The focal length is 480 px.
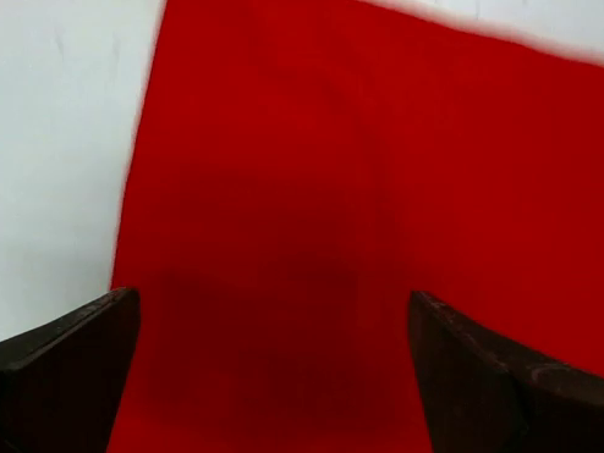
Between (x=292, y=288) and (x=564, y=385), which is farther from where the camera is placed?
(x=292, y=288)

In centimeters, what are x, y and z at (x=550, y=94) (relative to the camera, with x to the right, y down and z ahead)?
(10.8, -5.7, 21.2)

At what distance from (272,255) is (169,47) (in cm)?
10.1

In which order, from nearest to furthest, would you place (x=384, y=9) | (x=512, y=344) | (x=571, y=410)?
1. (x=571, y=410)
2. (x=512, y=344)
3. (x=384, y=9)

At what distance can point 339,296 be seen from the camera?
211 mm

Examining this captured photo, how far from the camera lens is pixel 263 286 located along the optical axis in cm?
21.0

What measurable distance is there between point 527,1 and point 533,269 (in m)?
0.115

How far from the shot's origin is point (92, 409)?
4.44 inches

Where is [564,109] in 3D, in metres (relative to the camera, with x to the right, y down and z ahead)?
(0.114, -0.051, 0.212)

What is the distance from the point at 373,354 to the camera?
211mm

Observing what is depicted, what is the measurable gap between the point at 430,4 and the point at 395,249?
10.6 centimetres

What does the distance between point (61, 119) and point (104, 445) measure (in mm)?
152

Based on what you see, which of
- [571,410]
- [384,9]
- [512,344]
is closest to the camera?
[571,410]

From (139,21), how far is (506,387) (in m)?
0.202

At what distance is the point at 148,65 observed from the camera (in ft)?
0.692

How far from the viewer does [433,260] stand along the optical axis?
0.213 meters

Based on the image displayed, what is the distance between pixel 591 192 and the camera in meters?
0.214

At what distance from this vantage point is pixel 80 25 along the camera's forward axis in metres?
0.209

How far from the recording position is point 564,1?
0.207m

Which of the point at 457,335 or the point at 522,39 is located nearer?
the point at 457,335

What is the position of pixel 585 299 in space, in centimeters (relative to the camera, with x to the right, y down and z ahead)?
(12.7, 3.3, 21.6)

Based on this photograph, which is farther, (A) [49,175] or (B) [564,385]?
(A) [49,175]

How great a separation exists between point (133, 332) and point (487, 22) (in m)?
0.188
